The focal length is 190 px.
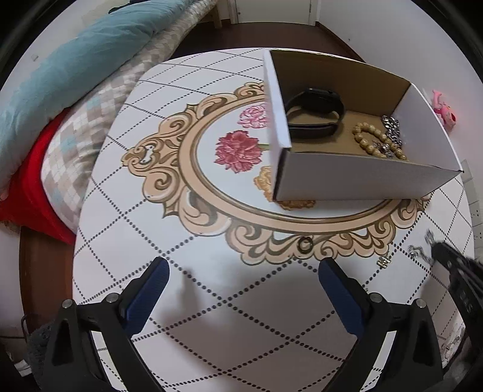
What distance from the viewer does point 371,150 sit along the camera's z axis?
151mm

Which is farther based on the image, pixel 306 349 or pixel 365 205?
pixel 365 205

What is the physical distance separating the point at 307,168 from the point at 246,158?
77 millimetres

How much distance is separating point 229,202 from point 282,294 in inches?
3.32

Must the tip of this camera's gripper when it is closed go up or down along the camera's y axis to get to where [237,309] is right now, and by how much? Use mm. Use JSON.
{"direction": "down", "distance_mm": 45}

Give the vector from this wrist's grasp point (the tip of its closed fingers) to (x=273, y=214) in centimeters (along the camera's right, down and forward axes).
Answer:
(2.4, -2.7, 1.5)

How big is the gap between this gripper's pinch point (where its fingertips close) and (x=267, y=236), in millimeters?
25

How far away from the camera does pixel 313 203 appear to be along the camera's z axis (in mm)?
146

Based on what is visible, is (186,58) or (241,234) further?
(186,58)

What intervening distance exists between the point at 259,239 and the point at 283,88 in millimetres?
150

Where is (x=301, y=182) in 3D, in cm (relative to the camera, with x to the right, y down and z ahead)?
(3.8, -1.4, 11.6)

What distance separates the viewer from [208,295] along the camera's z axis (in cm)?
12.9

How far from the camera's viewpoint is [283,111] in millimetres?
90

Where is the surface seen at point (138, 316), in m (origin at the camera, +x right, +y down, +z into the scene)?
(-0.049, 0.052, 0.065)

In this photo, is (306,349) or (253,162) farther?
(253,162)

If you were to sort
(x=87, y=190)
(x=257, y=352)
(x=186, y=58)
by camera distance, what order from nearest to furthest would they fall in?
1. (x=257, y=352)
2. (x=87, y=190)
3. (x=186, y=58)

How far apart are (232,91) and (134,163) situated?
144 millimetres

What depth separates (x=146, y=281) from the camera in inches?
3.20

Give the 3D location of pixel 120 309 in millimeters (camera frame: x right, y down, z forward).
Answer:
(-52, 45, 57)

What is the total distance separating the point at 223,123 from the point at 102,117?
0.236m

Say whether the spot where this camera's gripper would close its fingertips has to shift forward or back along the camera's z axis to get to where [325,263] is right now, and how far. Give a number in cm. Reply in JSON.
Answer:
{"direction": "back", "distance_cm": 2.8}

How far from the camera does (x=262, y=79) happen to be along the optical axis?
0.668ft

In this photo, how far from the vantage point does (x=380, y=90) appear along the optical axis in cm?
13.4

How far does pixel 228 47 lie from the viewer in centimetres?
105.3

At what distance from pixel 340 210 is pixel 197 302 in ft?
0.459

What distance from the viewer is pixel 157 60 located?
32.0cm

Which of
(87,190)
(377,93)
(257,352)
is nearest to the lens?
(257,352)
